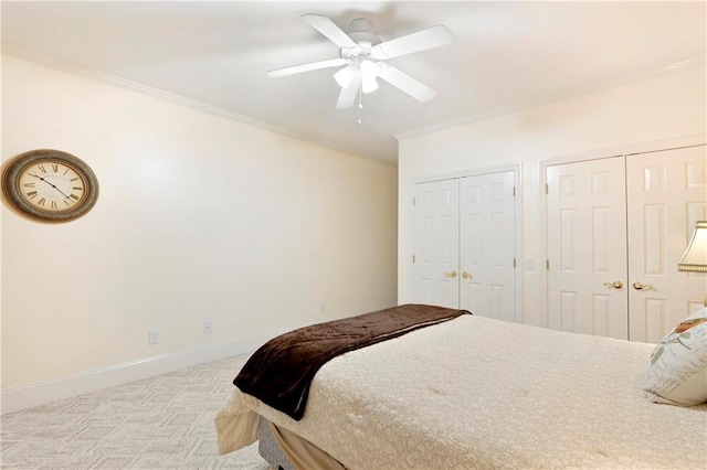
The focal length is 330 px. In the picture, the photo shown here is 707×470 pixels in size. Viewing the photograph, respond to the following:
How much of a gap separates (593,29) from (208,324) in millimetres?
3868

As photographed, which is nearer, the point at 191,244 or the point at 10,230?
the point at 10,230

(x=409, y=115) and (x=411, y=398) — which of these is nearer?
(x=411, y=398)

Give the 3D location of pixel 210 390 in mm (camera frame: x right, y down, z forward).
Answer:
(-1159, 1258, 2652)

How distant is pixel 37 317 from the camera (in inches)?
93.5

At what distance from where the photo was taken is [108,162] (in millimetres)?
2697

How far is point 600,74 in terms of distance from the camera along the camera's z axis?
2551 millimetres

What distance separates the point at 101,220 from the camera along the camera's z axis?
266 cm

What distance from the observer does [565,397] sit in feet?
3.83

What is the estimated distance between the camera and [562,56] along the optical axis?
2320mm

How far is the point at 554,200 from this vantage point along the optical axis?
2.98 metres

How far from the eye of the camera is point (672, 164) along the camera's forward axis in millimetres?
2453

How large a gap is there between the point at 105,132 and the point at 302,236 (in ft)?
7.15

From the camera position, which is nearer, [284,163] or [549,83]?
[549,83]

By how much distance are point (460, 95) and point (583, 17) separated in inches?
43.5

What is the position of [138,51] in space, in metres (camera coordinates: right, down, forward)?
(-1.51, -1.30, 2.30)

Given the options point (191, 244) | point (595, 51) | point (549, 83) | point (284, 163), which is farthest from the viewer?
point (284, 163)

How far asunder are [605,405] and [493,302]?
2.27m

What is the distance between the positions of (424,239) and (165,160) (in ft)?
9.18

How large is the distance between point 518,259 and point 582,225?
23.5 inches

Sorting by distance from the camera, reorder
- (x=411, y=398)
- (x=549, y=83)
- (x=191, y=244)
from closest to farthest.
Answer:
(x=411, y=398) → (x=549, y=83) → (x=191, y=244)

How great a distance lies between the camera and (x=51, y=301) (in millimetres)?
2434

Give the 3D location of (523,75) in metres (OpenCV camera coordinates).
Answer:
(1.34, -1.26, 2.59)
